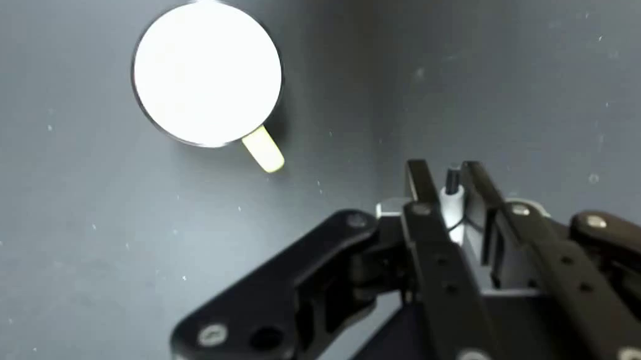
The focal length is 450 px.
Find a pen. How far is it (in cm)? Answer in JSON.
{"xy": [452, 205], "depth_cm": 15.9}
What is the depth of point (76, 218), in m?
0.36
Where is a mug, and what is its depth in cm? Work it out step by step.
Pixel: (207, 73)
Endpoints: (135, 48), (279, 99)
Span in pixels = √((279 - 135)² + (99 - 48)²) = 153 px
Real span ≈ 9.5 cm
Depth = focal length · real span / span in pixels = 450 · 9.5 / 153 = 27.9 cm
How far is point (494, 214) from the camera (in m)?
0.13
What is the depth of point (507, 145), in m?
0.44
